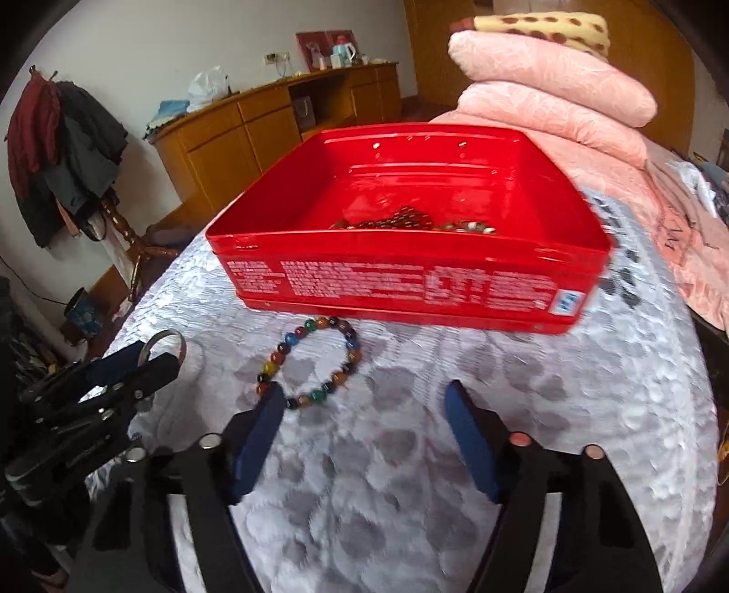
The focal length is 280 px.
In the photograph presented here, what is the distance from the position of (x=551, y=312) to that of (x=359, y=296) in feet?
0.38

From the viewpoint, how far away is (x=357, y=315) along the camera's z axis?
0.582 feet

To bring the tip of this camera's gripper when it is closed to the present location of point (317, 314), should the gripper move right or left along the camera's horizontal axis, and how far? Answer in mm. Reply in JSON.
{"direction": "left", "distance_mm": 32}

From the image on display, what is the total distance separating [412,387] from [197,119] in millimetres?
1575

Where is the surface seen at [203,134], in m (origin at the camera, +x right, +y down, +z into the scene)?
(-0.829, -0.907, 1.060)

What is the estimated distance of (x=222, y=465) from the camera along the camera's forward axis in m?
0.07

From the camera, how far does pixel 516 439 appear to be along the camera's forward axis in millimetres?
68

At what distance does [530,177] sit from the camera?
22.8 centimetres

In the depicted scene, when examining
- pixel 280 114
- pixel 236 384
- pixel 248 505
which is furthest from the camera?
pixel 280 114

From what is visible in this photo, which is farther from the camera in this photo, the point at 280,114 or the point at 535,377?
the point at 280,114

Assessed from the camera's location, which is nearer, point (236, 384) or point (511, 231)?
point (236, 384)

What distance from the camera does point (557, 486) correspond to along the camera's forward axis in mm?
56

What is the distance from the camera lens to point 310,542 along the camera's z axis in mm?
98

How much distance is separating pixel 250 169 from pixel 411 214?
61.03 inches

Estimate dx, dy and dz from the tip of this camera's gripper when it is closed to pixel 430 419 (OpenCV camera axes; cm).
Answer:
(3.3, 1.9, 0.4)

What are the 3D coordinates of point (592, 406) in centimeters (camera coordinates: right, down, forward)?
(13.0, 5.4, 11.4)

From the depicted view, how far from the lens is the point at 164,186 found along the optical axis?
52.61 inches

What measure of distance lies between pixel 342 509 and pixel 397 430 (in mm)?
49

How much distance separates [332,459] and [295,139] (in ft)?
6.20

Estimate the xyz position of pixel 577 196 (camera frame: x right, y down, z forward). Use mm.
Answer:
(143, -76, 136)

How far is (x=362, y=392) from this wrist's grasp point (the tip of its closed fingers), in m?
0.02

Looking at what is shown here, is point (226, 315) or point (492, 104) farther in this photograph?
point (492, 104)

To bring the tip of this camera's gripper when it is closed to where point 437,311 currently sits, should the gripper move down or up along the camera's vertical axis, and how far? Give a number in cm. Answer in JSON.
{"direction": "up", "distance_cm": 3.6}

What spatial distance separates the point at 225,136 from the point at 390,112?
171.3cm

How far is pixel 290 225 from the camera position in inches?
10.19

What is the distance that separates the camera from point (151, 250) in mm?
1142

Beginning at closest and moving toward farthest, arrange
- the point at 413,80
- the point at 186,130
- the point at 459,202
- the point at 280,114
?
1. the point at 459,202
2. the point at 186,130
3. the point at 280,114
4. the point at 413,80
